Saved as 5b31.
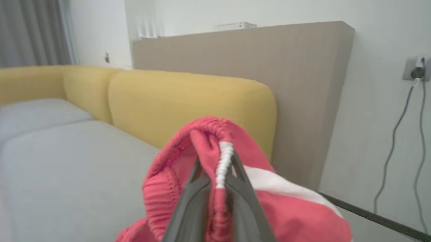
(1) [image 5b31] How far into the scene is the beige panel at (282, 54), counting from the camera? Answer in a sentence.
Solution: It's roughly 836 mm from the lens.
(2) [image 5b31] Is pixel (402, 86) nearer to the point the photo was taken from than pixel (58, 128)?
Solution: yes
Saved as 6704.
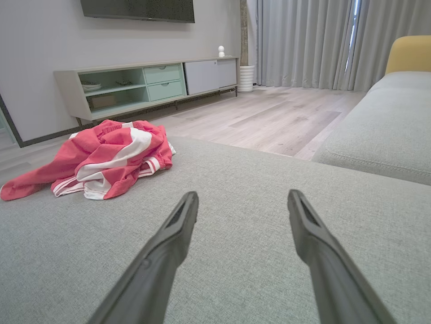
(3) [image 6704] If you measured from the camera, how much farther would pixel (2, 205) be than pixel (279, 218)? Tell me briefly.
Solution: Looks like 134 mm.
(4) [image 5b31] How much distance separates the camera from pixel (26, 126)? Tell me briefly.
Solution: Roughly 1203 mm.
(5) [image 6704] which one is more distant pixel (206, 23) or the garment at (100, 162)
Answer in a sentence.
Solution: It would be pixel (206, 23).
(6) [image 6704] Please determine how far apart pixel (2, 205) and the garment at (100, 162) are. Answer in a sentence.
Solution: That's roughly 193 mm.
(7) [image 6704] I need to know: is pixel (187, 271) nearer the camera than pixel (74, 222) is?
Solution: yes
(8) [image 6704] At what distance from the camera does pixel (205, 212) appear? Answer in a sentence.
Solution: I'd say 280 mm.
